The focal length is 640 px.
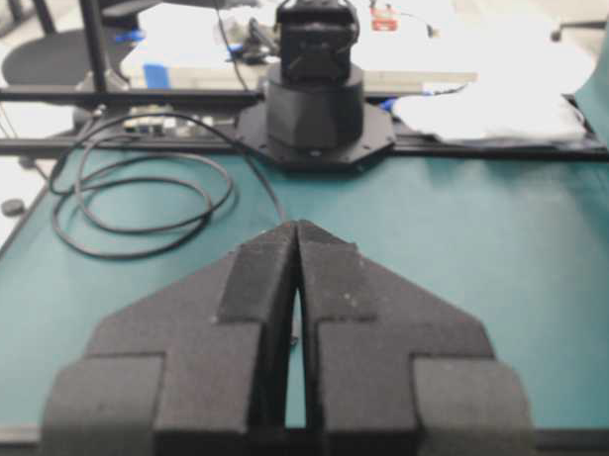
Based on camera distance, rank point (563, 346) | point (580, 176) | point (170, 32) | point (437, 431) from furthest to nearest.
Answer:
1. point (170, 32)
2. point (580, 176)
3. point (563, 346)
4. point (437, 431)

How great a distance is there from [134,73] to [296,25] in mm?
472

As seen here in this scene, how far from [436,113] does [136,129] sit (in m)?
0.397

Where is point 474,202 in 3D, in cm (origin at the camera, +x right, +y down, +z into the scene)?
(19.8, -3.0, 75.0)

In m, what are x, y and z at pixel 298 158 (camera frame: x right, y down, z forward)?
(-0.007, -0.081, 0.755)

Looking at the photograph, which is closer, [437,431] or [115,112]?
[437,431]

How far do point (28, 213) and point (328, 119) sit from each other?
0.339 metres

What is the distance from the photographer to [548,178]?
31.96 inches

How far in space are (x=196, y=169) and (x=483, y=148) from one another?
369 mm

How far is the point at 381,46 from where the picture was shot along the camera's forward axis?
3.572 feet

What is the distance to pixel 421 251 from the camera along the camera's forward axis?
0.653 metres

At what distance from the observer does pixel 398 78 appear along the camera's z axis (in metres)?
1.004

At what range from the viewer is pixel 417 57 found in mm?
1052

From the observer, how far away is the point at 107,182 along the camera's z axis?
73.6 cm

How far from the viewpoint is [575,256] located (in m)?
0.663

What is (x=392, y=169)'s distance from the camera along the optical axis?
80.8 cm

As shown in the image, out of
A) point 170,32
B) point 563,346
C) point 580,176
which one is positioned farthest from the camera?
point 170,32

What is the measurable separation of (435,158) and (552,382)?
1.297 ft

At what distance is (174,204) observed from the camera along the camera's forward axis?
27.79 inches

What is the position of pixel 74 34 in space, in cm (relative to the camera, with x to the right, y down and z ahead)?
(-63.1, -53.4, 177.2)

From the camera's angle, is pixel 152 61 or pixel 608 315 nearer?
pixel 608 315

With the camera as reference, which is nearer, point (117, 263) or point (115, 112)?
point (117, 263)

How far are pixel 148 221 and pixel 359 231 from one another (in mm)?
222
